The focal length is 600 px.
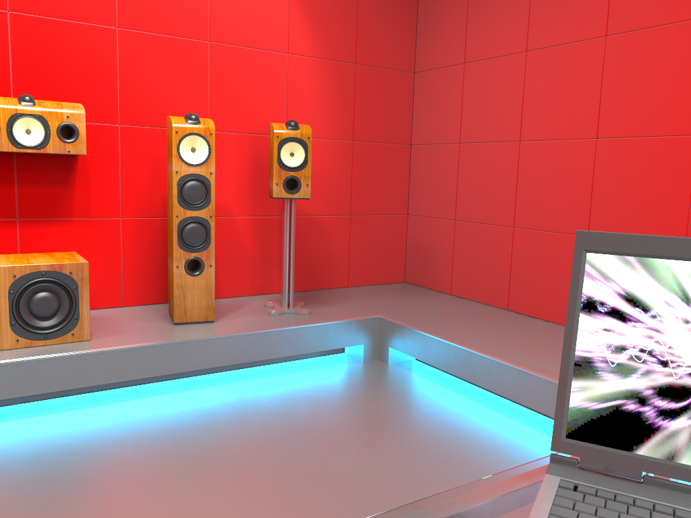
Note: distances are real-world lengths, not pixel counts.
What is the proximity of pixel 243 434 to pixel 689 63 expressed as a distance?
97.9 inches

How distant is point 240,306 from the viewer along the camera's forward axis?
3467mm

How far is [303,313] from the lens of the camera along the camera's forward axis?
3304 millimetres

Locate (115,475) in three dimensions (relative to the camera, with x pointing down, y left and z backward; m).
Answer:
(0.73, 0.78, -2.02)

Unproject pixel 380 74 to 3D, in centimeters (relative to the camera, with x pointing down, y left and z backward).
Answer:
(-125, -24, -406)

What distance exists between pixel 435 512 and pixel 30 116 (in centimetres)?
282

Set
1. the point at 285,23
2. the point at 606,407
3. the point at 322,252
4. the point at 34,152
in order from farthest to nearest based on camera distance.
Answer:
the point at 322,252, the point at 285,23, the point at 34,152, the point at 606,407

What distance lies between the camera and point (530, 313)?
3455 millimetres

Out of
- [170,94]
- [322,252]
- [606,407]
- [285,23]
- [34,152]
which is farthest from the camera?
[322,252]

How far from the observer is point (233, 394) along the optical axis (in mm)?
2782

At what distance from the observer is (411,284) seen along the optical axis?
4332 millimetres

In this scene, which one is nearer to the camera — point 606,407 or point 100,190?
point 606,407

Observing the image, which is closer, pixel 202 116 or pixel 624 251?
pixel 624 251

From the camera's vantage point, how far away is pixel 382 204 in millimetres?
4220

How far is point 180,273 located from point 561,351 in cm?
186

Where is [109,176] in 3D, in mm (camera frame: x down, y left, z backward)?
(-445, 1268, -3219)

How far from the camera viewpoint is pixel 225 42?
3457 mm

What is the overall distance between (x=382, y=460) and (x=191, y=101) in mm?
2271

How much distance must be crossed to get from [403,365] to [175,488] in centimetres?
160

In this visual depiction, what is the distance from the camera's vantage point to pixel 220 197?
3571 mm

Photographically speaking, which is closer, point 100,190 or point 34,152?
point 34,152

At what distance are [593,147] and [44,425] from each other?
2840 millimetres

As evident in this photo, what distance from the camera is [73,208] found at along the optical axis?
315cm
